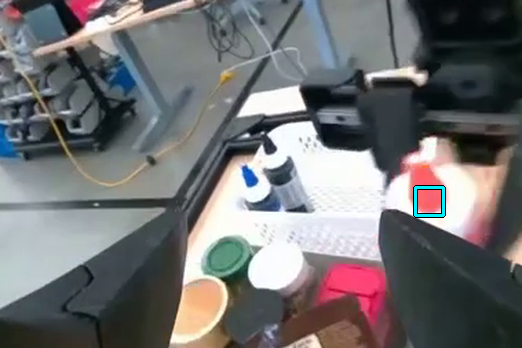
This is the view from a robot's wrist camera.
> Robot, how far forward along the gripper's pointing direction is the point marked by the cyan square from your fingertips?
4.6 centimetres
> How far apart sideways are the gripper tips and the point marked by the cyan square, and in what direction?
5.5 centimetres to the right
